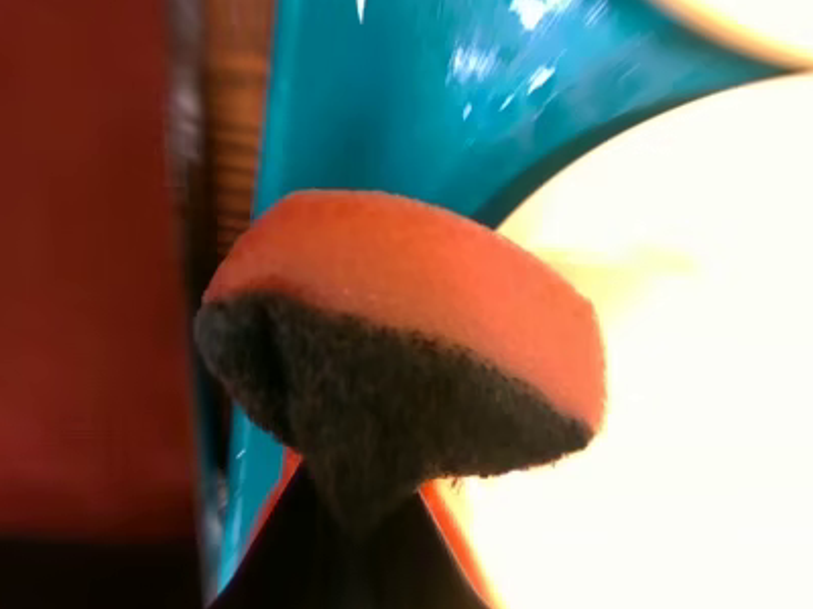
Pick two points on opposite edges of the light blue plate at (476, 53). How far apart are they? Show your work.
Real size ~ 12.6 cm
Edges: (275, 47), (775, 73)
Size in the image = sqrt((775 - 275)**2 + (73 - 47)**2) = 501 px
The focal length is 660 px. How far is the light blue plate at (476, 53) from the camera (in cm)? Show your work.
Depth = focal length * real size / size in the image = 660 * 12.6 / 501 = 16.6 cm
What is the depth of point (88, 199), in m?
0.19
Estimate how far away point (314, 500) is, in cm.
7.9
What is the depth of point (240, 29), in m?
0.17
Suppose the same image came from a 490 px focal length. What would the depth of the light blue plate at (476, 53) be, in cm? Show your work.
Depth = focal length * real size / size in the image = 490 * 12.6 / 501 = 12.3 cm
